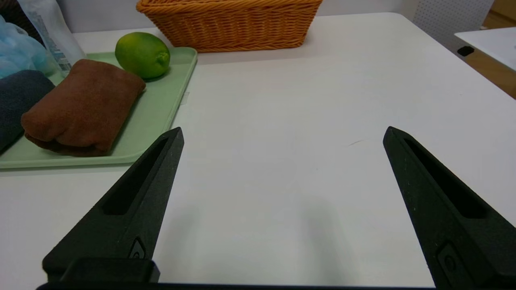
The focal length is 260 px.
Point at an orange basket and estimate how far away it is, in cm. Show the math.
Location: (210, 25)
Edges: (156, 25), (309, 25)
Size in the image = 309 - 156 = 153 px
True size ≈ 24.4 cm
Depth = focal length × true size / size in the image = 260 × 24.4 / 153 = 41.5 cm
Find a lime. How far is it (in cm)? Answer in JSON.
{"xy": [142, 53], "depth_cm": 34.6}
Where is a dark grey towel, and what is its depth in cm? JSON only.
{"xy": [26, 85], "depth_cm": 30.3}
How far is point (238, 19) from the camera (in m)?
0.406
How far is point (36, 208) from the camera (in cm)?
21.7
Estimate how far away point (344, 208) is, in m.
0.205
